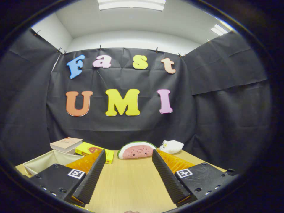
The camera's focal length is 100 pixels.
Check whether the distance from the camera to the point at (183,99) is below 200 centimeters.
yes
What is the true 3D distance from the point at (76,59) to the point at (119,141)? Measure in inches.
51.5
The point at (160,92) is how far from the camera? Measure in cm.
104.8
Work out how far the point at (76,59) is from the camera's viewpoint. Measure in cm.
90.1
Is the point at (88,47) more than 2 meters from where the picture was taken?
no
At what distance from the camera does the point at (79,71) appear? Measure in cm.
90.4
